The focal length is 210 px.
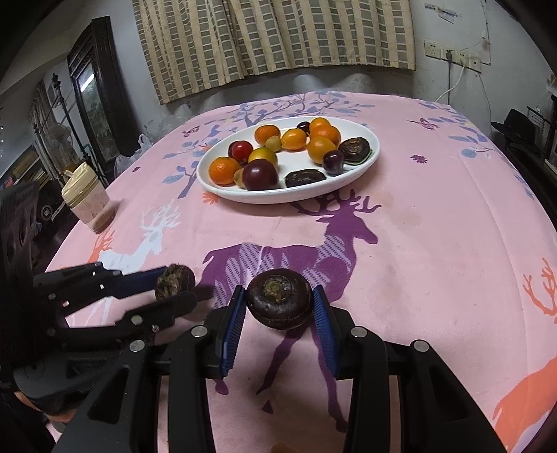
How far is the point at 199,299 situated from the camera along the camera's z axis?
174 millimetres

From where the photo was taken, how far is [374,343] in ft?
0.229

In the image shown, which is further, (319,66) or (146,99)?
(146,99)

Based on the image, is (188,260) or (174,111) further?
(174,111)

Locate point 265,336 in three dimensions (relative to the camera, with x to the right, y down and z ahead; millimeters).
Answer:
(-10, 72, 143)

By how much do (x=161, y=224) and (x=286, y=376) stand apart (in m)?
0.243

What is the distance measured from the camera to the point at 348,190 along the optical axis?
0.233 metres

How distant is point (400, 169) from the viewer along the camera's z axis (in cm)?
24.0

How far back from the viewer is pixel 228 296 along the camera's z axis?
17.2 centimetres

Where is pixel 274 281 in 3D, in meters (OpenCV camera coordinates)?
(-0.003, 0.024, 0.118)

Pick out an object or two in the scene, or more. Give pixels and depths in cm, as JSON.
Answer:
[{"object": "pink tablecloth", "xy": [435, 226], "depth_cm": 16.8}]

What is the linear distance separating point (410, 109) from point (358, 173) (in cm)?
41.3

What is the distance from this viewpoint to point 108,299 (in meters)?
0.189

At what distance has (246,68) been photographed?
77.7 centimetres

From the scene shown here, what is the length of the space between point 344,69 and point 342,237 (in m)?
1.012

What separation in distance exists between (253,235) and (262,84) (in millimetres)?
1066

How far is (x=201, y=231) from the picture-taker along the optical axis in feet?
0.758
